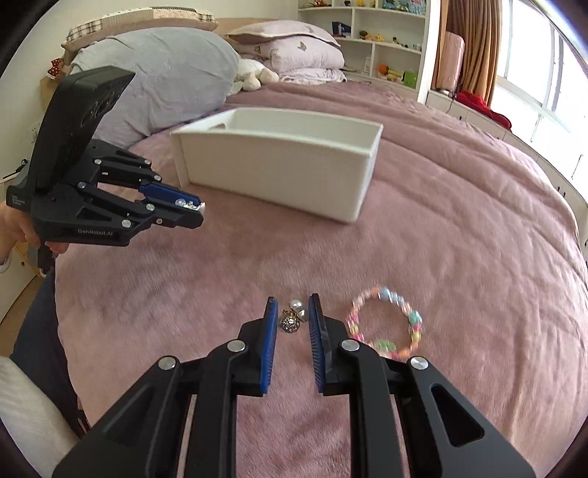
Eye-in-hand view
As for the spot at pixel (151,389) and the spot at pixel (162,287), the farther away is the spot at pixel (162,287).
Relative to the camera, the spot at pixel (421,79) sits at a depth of 40.2 inches.
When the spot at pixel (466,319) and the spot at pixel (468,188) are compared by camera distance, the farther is the spot at pixel (468,188).
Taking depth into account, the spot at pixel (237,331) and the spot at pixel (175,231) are 6.0 inches apart.
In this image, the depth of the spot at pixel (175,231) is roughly 9.9 inches.
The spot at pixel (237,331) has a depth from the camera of 7.1 inches.
